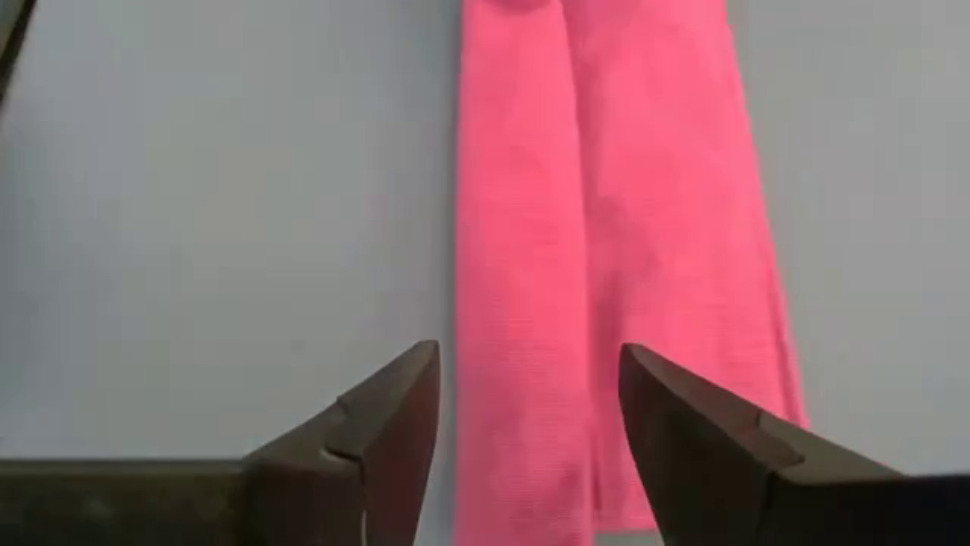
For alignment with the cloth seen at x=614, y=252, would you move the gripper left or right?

right

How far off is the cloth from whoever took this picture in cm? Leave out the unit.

17.0

